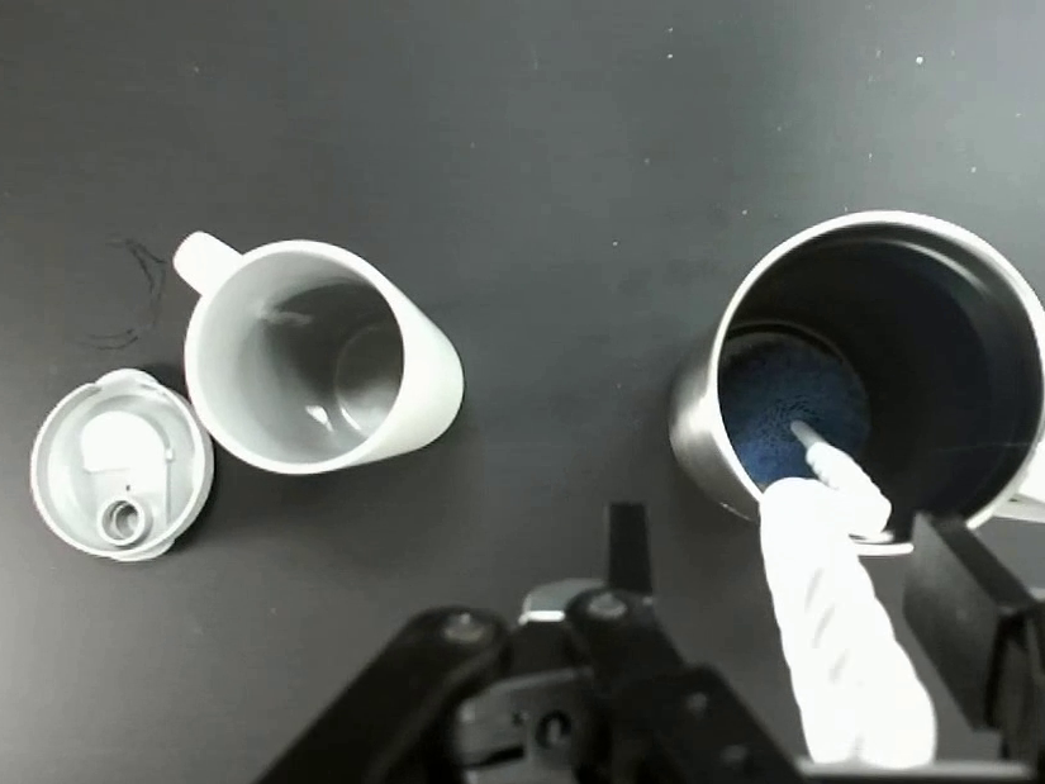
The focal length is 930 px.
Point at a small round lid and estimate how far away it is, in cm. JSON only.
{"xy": [119, 447], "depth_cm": 46.0}
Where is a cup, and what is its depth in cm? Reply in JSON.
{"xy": [322, 365], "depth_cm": 44.5}
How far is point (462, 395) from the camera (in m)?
0.466
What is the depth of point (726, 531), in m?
0.463
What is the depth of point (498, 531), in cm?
46.7
